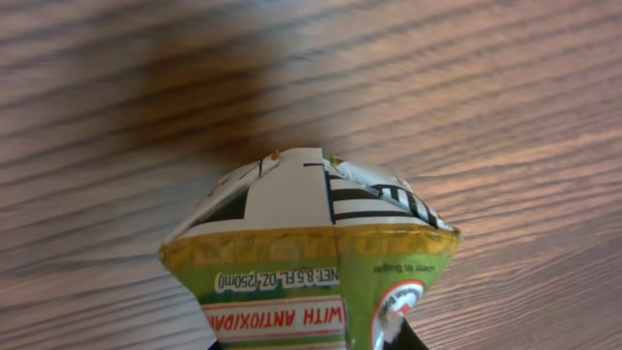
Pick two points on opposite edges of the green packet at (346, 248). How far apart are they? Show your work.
True span ≈ 6.1 cm
Edges: (161, 247), (455, 250)
Apparent span = √((455 − 161)² + (250 − 247)²) = 294 px
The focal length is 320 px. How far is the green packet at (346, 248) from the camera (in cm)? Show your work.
Distance from the camera = focal length × true span ÷ apparent span = 320 × 6.1 ÷ 294 = 6.6 cm
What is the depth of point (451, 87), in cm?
12.1
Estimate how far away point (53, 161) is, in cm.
9.7
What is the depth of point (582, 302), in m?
0.200
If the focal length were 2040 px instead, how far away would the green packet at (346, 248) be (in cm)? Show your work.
Distance from the camera = focal length × true span ÷ apparent span = 2040 × 6.1 ÷ 294 = 42.3 cm
